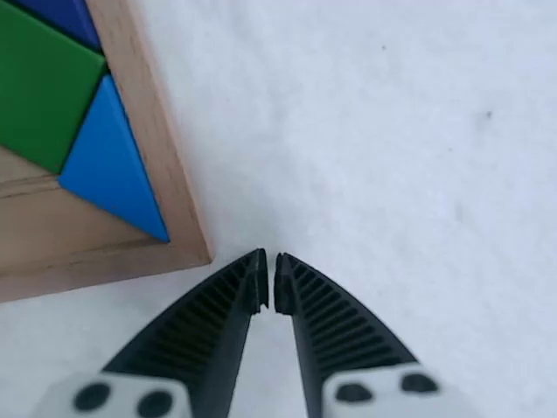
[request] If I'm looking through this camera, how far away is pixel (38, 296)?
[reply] ~13.1 centimeters
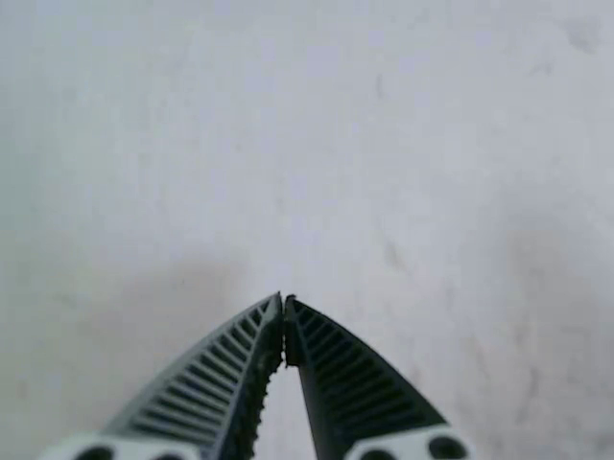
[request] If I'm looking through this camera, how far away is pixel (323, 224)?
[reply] ~15.6 centimeters
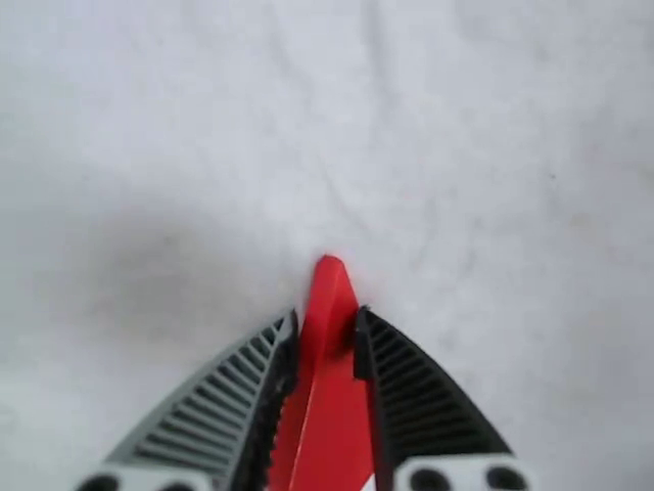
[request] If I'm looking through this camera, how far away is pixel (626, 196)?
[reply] ~11.2 centimeters
